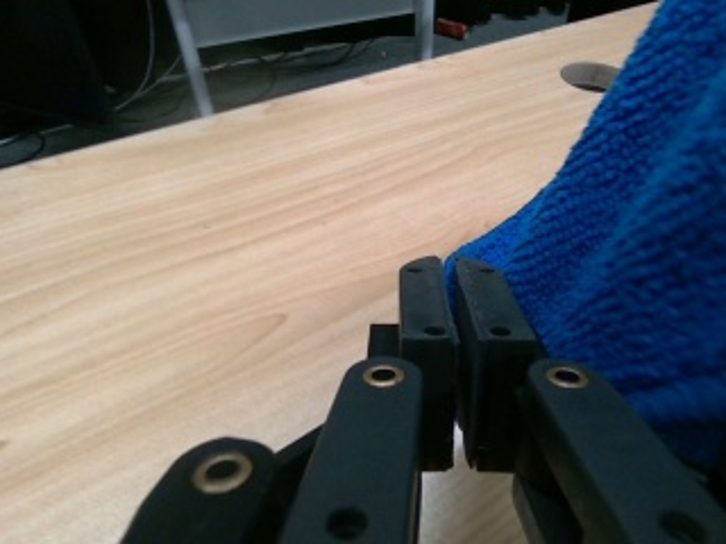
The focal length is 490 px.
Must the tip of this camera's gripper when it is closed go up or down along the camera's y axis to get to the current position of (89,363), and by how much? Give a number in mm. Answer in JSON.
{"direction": "down", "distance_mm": 26}

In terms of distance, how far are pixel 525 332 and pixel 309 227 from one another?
0.171m

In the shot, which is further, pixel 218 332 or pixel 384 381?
pixel 218 332

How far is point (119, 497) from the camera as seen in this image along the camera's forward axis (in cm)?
15.3

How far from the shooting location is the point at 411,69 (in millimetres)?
356

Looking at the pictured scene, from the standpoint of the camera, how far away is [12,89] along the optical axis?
4.501ft

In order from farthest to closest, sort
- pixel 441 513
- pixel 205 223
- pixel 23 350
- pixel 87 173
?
1. pixel 87 173
2. pixel 205 223
3. pixel 23 350
4. pixel 441 513

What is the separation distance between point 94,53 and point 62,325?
171.9 centimetres

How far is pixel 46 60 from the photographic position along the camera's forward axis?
1.241 meters

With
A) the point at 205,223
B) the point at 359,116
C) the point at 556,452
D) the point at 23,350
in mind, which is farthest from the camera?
the point at 359,116

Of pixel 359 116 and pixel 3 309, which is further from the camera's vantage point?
pixel 359 116

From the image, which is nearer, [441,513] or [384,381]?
[384,381]

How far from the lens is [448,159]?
0.273 meters

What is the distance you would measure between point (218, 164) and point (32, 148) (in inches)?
60.52

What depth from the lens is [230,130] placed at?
0.302 m

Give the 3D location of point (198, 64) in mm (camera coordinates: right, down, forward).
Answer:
(-443, -563, 1365)

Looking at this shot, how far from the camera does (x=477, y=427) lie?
79 millimetres

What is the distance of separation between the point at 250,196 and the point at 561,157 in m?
0.171

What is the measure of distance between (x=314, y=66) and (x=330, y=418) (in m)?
1.950

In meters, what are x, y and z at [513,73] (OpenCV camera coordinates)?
(0.109, -0.143, 0.346)

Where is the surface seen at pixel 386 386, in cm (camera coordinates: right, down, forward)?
(0.3, 1.6, 6.9)

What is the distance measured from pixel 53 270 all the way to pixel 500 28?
7.613 ft

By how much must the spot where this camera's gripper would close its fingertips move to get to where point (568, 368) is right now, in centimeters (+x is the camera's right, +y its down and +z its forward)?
(1.3, 0.7, -4.2)

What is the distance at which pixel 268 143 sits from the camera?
0.290 meters

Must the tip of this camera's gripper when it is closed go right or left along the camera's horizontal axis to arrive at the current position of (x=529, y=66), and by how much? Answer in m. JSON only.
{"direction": "right", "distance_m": 0.105}

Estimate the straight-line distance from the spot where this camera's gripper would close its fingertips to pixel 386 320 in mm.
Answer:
84

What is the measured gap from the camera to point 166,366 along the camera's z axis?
7.31 inches
